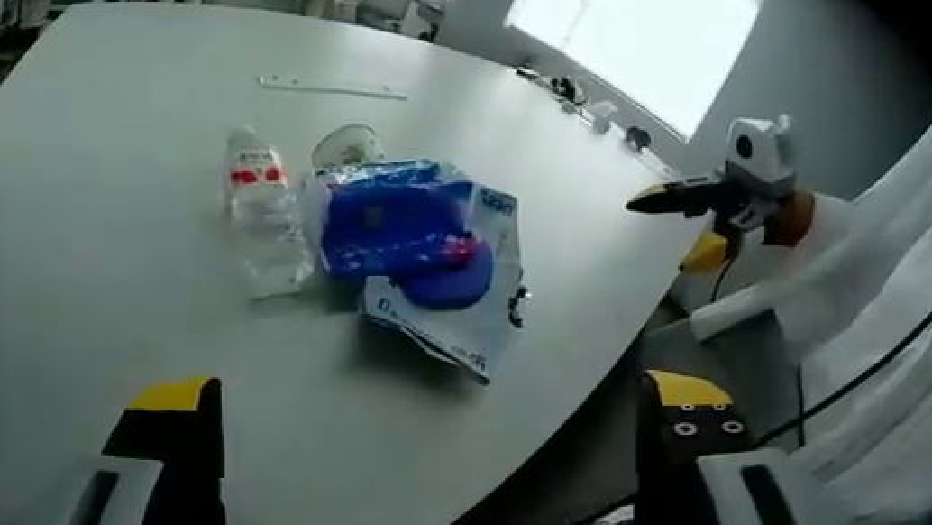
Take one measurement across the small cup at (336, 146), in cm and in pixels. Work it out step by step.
Actual span ~ 6.3 cm
Edges: (314, 150), (376, 141)
Span in pixels = sqrt((376 - 314)**2 + (150 - 141)**2) = 63 px
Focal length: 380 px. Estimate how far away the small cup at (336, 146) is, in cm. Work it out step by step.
Depth = focal length * actual span / span in pixels = 380 * 6.3 / 63 = 38.0 cm
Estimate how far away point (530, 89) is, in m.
1.455
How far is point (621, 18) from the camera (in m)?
2.168
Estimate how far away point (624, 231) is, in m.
0.643
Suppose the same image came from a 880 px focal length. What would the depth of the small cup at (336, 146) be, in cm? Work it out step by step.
Depth = focal length * actual span / span in pixels = 880 * 6.3 / 63 = 88.0 cm
